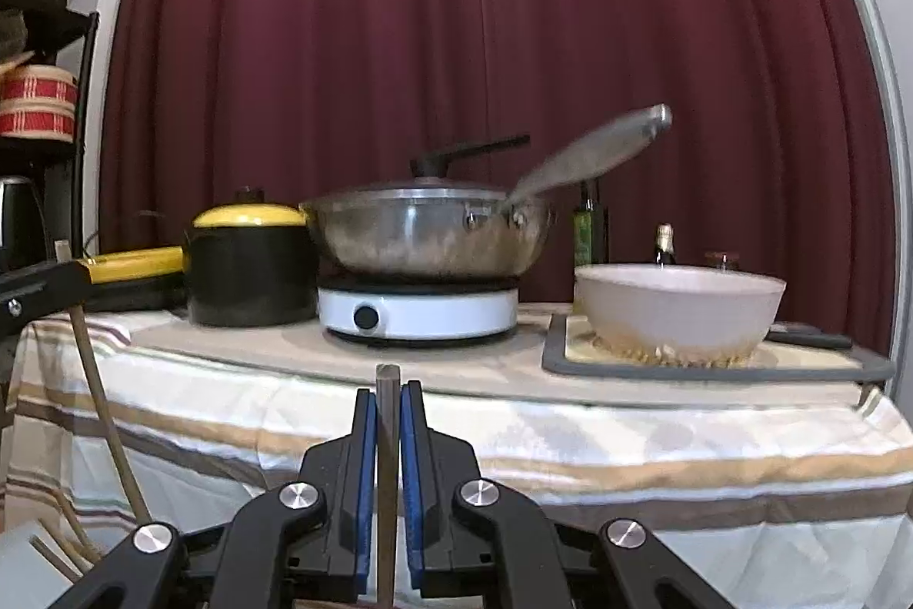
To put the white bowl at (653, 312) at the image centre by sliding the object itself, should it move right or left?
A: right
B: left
B
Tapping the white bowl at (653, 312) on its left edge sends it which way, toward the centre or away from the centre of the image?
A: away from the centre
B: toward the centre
A
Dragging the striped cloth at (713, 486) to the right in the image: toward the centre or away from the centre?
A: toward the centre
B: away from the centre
B
